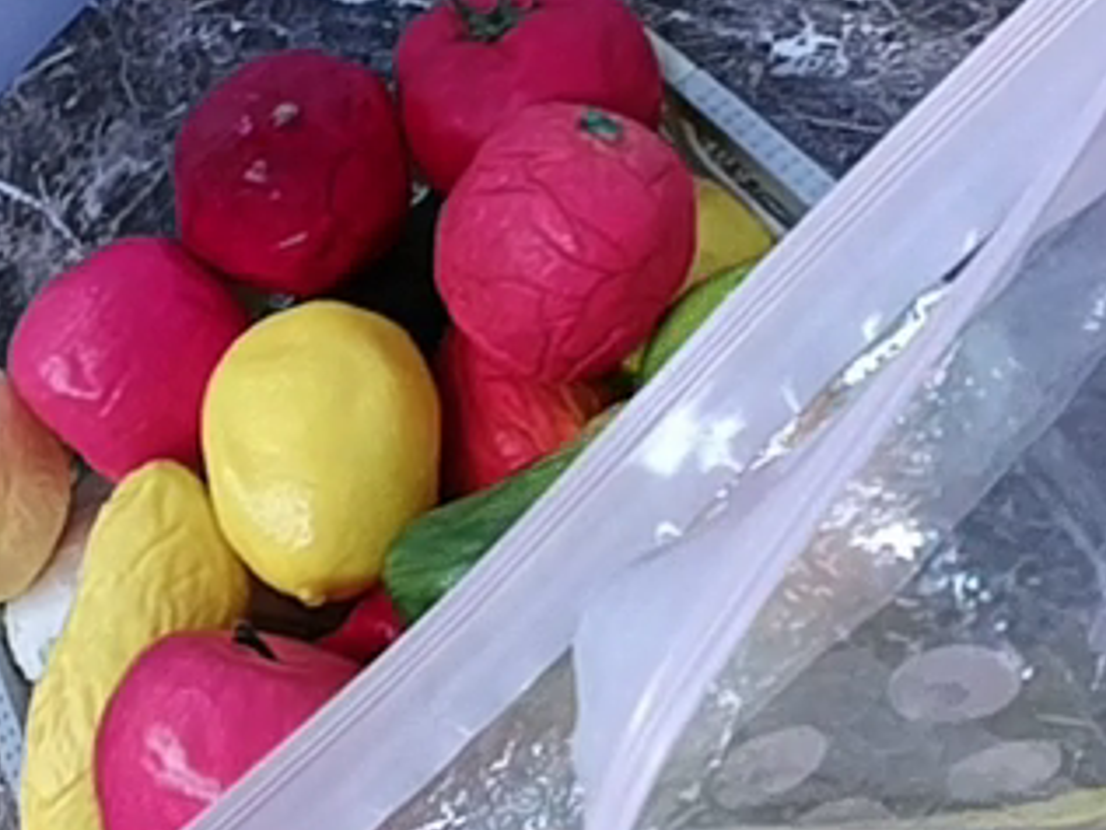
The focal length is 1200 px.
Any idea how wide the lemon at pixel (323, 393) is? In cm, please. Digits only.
6.0

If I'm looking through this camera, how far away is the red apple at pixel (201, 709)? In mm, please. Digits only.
230

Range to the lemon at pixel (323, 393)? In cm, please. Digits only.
29.3

